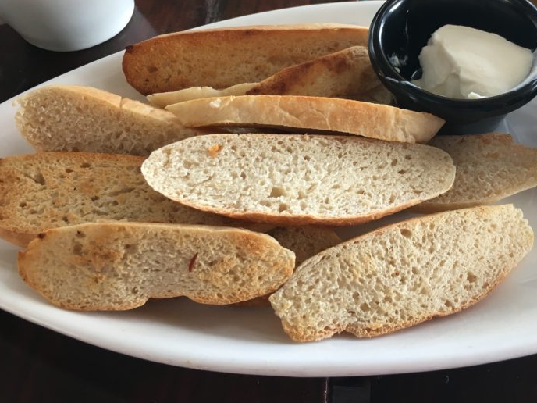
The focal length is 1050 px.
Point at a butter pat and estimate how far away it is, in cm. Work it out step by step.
Pixel: (471, 64)
Opposite edges: (420, 62), (531, 64)
Size in pixels = √((531 − 420)² + (64 − 62)²) = 111 px
True size ≈ 4.0 cm
Distance = focal length × true size ÷ size in pixels = 1050 × 4.0 ÷ 111 = 37.8 cm
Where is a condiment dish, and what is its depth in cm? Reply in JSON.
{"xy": [464, 11], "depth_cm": 40.5}
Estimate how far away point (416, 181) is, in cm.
35.6
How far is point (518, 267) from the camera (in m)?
0.350
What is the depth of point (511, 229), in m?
0.349
